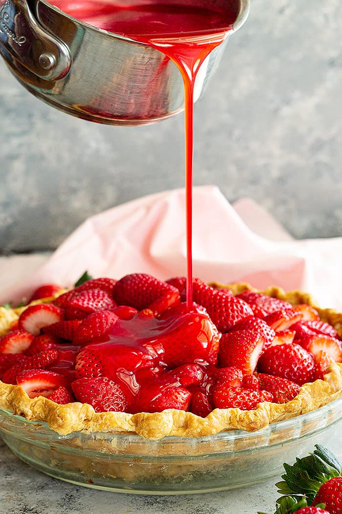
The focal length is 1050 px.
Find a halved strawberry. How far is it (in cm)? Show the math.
Position in the image: (142, 291)
Edge pixels: (113, 290), (178, 292)
Apparent span = sqrt((178 - 113)**2 + (292 - 290)**2) = 65 px
Actual span ~ 4.3 cm
Distance from the camera = focal length * actual span / apparent span = 1050 * 4.3 / 65 = 69.5 cm
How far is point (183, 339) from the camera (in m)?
0.612
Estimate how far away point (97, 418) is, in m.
0.561
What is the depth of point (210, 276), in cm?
85.2
